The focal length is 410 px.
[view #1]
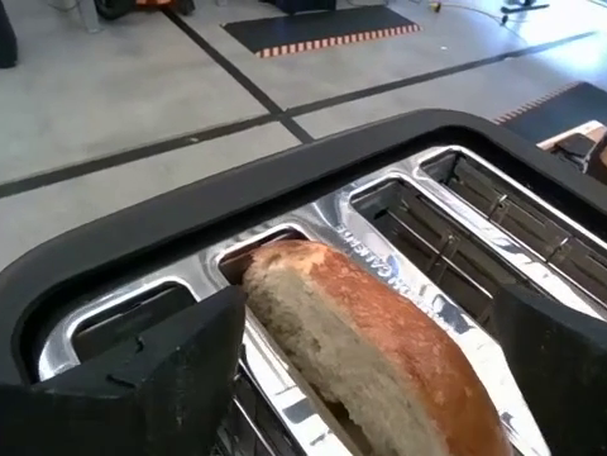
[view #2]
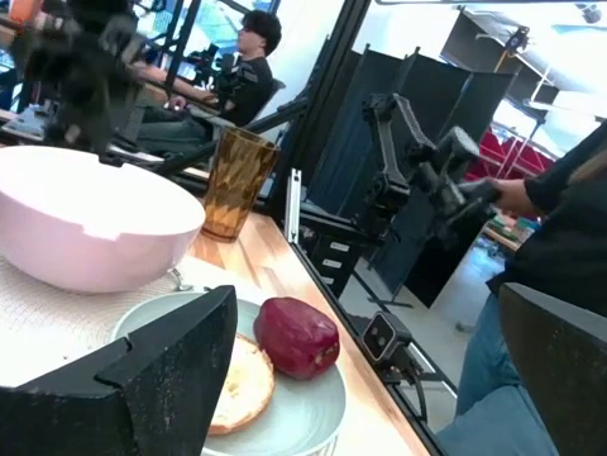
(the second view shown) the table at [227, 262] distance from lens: 0.56 metres
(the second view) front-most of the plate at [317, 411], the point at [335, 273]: The plate at [317, 411]
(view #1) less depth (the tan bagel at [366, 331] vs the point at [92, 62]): The tan bagel at [366, 331]
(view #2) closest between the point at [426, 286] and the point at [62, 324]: The point at [62, 324]
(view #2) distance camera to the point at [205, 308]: 0.09 metres
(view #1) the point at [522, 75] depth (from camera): 2.64 metres
